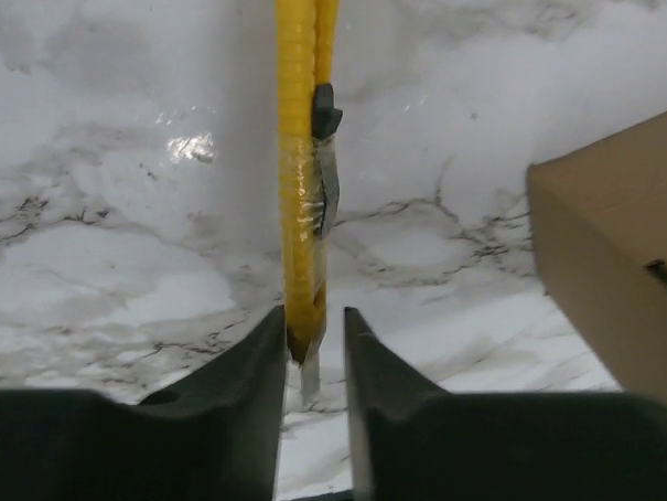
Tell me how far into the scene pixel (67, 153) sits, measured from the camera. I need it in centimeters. The depth is 13.6 cm.
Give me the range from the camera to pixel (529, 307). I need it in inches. 8.0 in or so.
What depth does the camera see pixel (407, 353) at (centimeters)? Somewhere near 21.1 cm.
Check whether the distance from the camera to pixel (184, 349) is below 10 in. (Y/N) Y
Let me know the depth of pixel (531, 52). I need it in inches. I'd estimate 5.4 in.
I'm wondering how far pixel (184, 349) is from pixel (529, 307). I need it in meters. Roughly 0.161 m.
